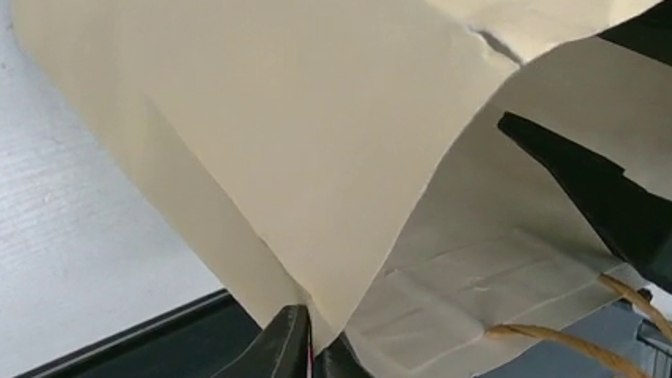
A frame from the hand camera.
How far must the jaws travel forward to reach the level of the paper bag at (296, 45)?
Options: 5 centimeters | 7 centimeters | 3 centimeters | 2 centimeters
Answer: 3 centimeters
